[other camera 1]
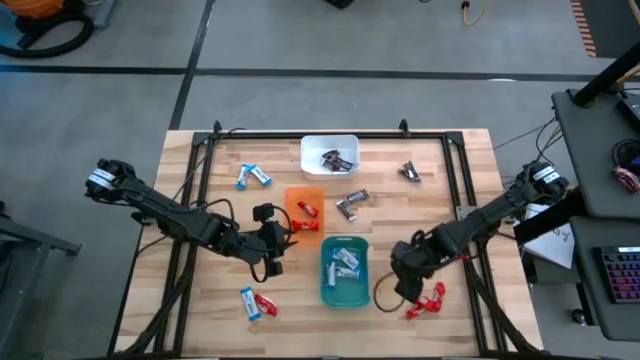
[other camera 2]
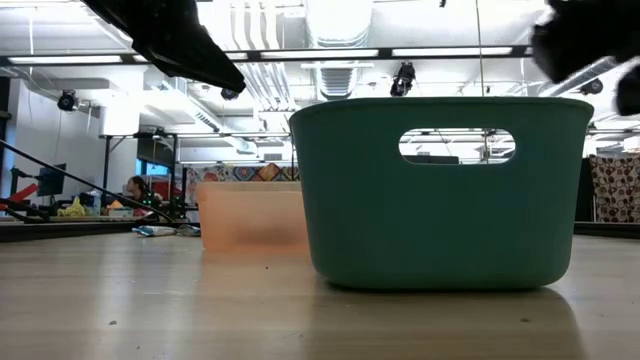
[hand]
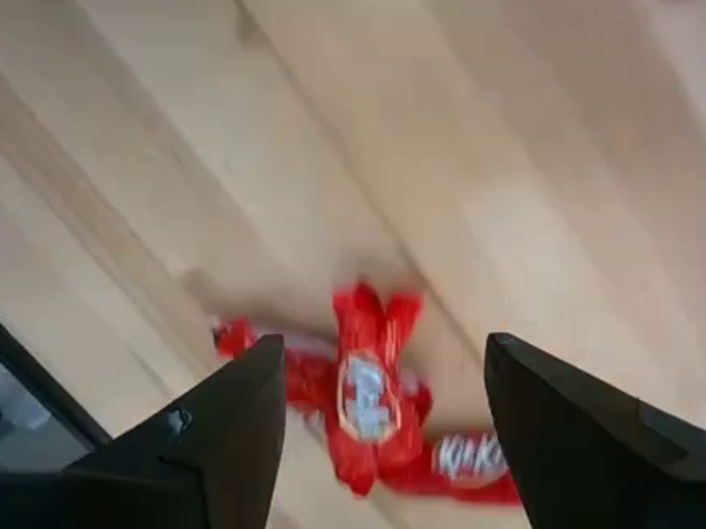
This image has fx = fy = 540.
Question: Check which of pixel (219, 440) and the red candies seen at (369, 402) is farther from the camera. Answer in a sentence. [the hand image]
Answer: Checking pixel (219, 440) against the red candies seen at (369, 402), the farther from the camera turns out to be the red candies seen at (369, 402).

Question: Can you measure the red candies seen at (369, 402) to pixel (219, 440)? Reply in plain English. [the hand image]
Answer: Straight-line distance, the red candies seen at (369, 402) to pixel (219, 440): 12.2 cm.

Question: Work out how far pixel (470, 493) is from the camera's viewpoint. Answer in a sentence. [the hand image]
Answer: Along the camera's viewing axis, pixel (470, 493) is 20.0 cm out.

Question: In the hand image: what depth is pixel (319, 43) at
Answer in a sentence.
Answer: Measured from the camera, pixel (319, 43) is 16.3 cm away.

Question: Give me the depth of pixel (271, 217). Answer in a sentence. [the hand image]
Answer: The range from the camera to pixel (271, 217) is 19.3 cm.

